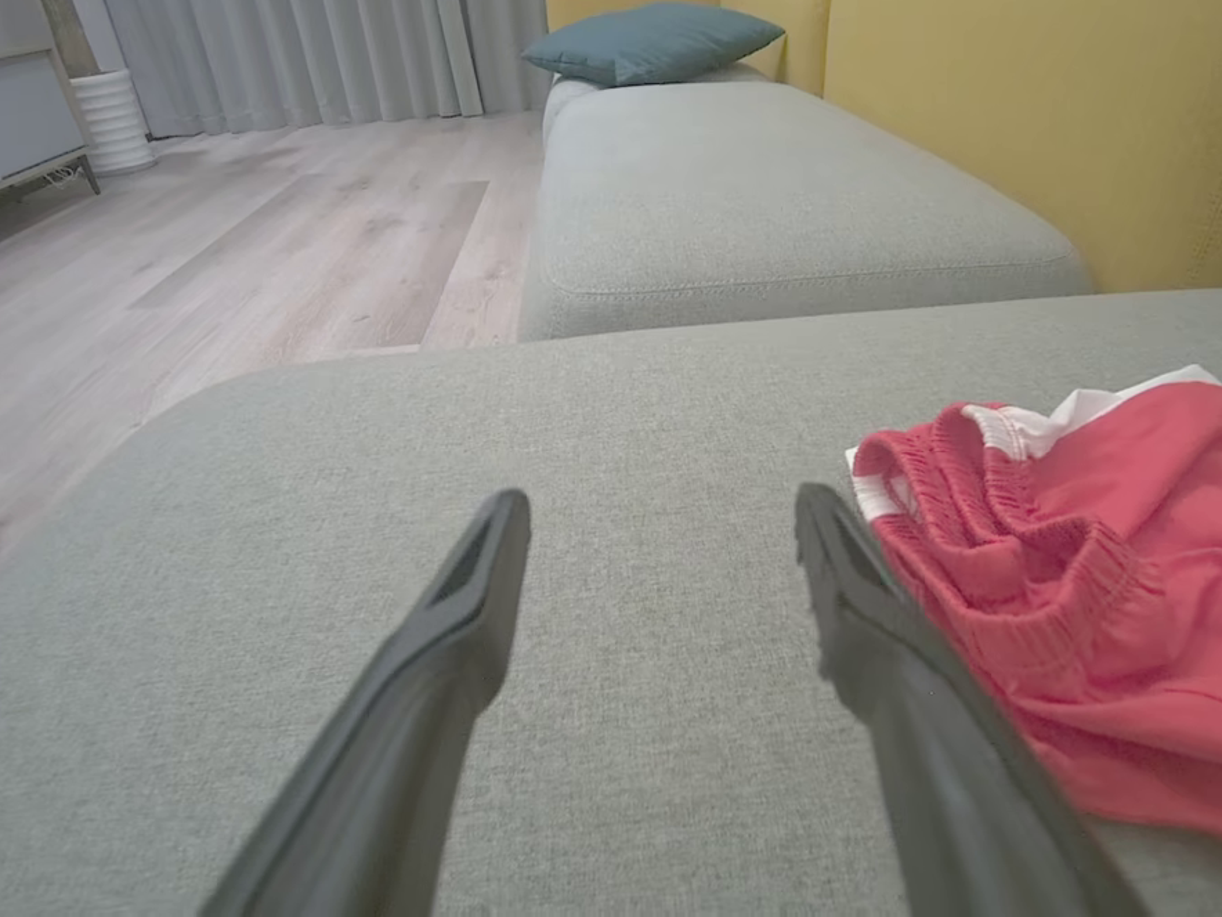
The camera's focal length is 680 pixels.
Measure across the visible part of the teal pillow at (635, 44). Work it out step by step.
Physical size: about 65.4 cm
Opposite edges: (524, 53), (783, 33)
Size in pixels = sqrt((783 - 524)^2 + (53 - 33)^2) = 260 px
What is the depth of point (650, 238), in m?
0.65
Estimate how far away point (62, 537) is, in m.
0.32
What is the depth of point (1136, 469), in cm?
23.8
